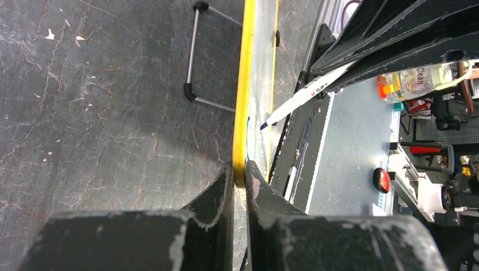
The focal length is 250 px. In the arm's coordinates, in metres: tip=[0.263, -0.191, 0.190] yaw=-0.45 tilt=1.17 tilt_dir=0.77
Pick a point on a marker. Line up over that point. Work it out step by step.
Marker: pixel (325, 80)
Where the gripper would land: (144, 172)
Gap right in the picture ≈ 0.059 m
Gap up in the picture ≈ 0.062 m
Picture right, in the arm's axes = (cos(yaw), sin(yaw)) = (cos(-0.45), sin(-0.45)) = (0.900, -0.435)
Picture up, in the arm's axes = (-sin(yaw), cos(yaw)) = (0.435, 0.900)
Move = gap right · picture right + gap up · picture up = 0.059 · (0.900, -0.435) + 0.062 · (0.435, 0.900) = (0.080, 0.030) m
Target = tip + move = (0.263, -0.191) + (0.080, 0.030) = (0.343, -0.161) m
Distance to move = √(0.080² + 0.030²) = 0.085 m
Lined up before moving (within 0.02 m)? 0.085 ≥ 0.02, so no
